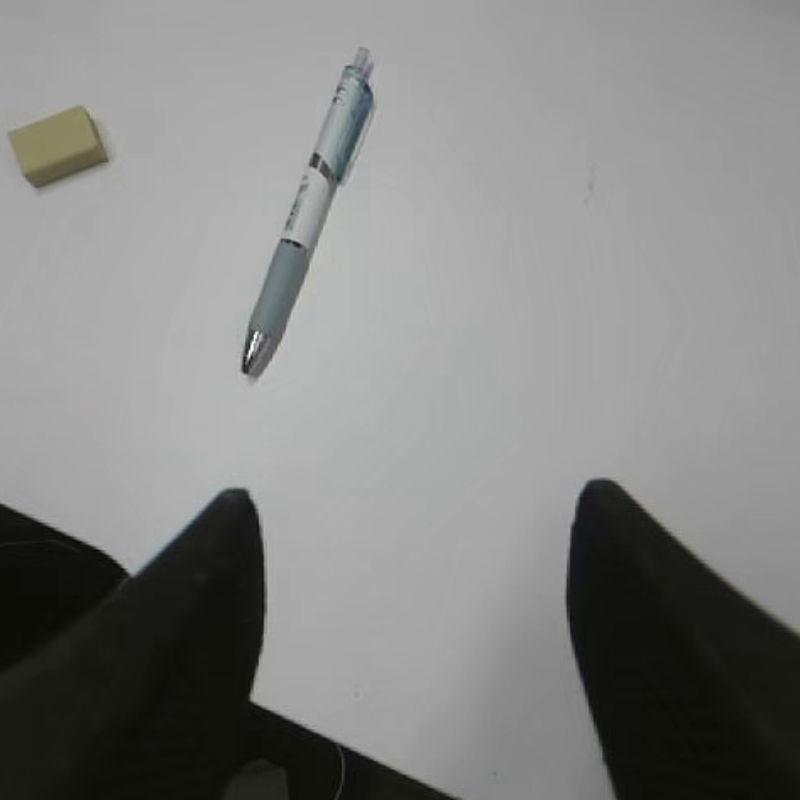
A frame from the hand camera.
[request] tool tip to the eraser, in tool frame
A. 138 mm to the left, 19 mm up, 244 mm forward B. 138 mm to the right, 19 mm up, 244 mm forward
[reply] A
[request] The gripper should point straight at the pen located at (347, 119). How far must it move in each in-plane direction?
A. 24 mm to the left, 28 mm down B. 24 mm to the right, 28 mm up C. 24 mm to the right, 28 mm down D. 24 mm to the left, 28 mm up
[reply] D
[request] Distance from the jaw tips to the pen along the approach axis?
A. 251 mm B. 125 mm C. 504 mm
[reply] A
